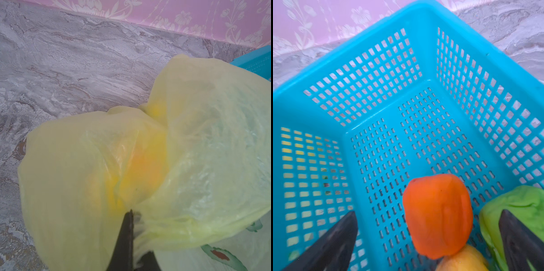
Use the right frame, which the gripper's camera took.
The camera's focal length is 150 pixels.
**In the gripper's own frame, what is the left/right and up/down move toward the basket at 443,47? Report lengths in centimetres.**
2.6 centimeters right / 9.1 centimeters up

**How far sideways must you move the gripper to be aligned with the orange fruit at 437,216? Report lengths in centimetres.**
1.0 centimeters right

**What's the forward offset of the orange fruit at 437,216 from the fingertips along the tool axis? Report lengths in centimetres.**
Approx. 1.9 centimeters

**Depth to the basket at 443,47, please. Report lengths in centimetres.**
Approx. 20.9 centimeters

